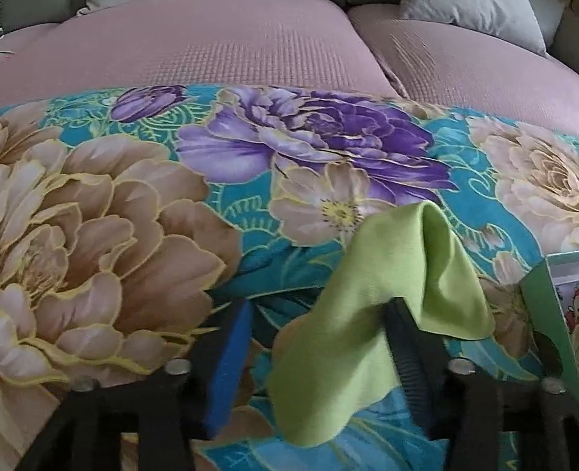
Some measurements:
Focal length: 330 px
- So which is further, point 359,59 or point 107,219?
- Point 359,59.
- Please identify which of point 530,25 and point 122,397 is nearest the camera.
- Point 122,397.
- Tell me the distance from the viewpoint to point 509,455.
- 10.9 cm.
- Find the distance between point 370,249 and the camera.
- 12.0 cm.
